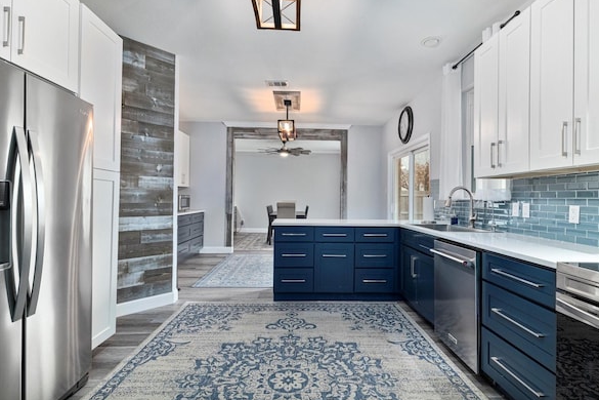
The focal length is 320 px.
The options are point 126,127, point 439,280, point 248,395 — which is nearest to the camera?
point 248,395

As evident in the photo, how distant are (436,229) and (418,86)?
85.2 inches

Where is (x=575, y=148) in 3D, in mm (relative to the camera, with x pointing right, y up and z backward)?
(1393, 260, -1570)

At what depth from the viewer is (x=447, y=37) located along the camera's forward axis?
293cm

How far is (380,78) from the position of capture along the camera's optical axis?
4.02 m

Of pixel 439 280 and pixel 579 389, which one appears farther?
pixel 439 280

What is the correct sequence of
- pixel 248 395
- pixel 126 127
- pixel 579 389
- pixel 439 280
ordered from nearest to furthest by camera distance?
1. pixel 579 389
2. pixel 248 395
3. pixel 439 280
4. pixel 126 127

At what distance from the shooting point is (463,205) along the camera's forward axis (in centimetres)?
332

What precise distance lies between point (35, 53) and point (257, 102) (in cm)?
354

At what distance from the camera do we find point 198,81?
14.1ft

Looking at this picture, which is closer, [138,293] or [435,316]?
[435,316]

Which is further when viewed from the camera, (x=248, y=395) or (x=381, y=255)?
(x=381, y=255)

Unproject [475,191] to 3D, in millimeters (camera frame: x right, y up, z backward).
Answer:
(1652, 82, -2958)

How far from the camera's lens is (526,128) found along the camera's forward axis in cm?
193

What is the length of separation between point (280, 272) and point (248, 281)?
1043mm

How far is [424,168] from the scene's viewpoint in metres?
4.79

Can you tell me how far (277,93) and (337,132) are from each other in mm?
2366

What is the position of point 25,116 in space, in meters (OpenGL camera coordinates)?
(-1.25, 0.38, -1.50)

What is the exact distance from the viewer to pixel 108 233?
253 centimetres

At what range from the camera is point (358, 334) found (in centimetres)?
259

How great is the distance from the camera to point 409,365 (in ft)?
6.92

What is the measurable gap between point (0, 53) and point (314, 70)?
287 cm

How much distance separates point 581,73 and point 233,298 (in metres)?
3.38
